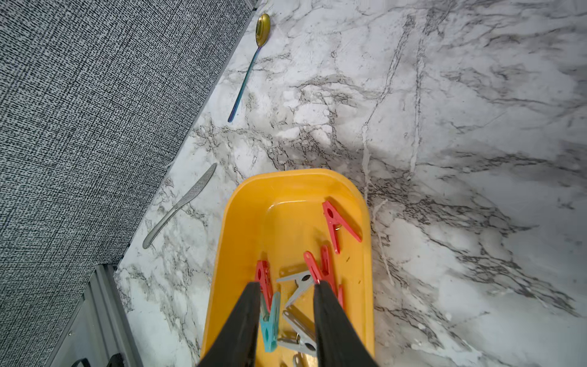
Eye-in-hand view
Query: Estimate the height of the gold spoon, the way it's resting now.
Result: 0.9 in
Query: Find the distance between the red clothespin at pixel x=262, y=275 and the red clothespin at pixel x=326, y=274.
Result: 3.2 in
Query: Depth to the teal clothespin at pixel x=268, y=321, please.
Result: 9.2 in
